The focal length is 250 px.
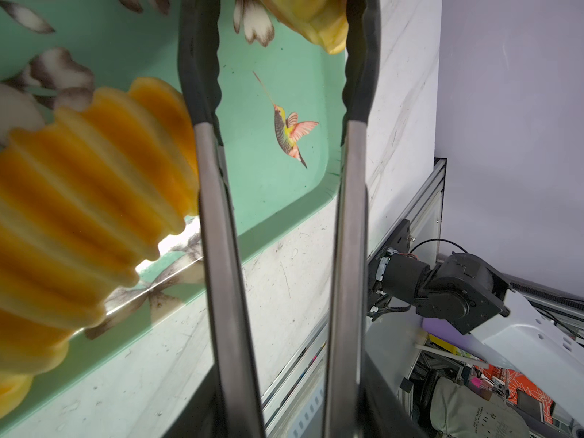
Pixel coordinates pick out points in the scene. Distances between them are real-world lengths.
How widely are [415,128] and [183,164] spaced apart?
396 millimetres

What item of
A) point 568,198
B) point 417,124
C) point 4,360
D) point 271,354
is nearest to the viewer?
point 4,360

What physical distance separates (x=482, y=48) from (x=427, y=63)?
0.462ft

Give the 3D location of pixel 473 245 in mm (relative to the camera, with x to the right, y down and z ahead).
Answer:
(461, 62, 622)

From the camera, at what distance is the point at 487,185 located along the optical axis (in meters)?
0.530

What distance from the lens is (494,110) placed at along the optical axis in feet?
1.491

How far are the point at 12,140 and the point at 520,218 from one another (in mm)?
725

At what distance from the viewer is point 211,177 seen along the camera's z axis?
0.261 feet

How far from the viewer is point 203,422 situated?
0.061m

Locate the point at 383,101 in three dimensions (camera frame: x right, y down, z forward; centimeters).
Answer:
(11.3, -13.6, 30.3)

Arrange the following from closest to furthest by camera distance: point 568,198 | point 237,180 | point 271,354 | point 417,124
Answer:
point 237,180, point 271,354, point 417,124, point 568,198

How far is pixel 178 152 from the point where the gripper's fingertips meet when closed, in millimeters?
89

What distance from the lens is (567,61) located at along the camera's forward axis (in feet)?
1.205

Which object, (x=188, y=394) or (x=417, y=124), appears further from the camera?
(x=417, y=124)

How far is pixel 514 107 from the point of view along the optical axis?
0.435 m

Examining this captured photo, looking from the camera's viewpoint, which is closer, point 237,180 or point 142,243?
point 142,243

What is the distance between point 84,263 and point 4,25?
8.6 centimetres

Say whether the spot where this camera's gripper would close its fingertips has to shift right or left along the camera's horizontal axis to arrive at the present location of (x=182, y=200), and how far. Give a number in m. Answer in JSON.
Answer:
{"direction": "left", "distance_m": 0.049}

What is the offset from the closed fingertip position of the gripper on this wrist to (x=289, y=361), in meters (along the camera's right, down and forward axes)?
(-0.003, 0.101, 0.186)

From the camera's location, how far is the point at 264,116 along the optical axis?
0.178m

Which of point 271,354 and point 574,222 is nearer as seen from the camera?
point 271,354

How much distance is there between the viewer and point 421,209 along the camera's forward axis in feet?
1.633

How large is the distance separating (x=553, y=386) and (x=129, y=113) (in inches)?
16.83

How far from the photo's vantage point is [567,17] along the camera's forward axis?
347 mm

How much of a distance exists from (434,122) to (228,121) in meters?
0.437

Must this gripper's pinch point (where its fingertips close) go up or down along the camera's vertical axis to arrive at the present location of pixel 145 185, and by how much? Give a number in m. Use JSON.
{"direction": "up", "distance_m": 0.062}

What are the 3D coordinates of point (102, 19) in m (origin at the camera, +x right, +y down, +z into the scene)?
(-0.082, -0.081, 0.107)
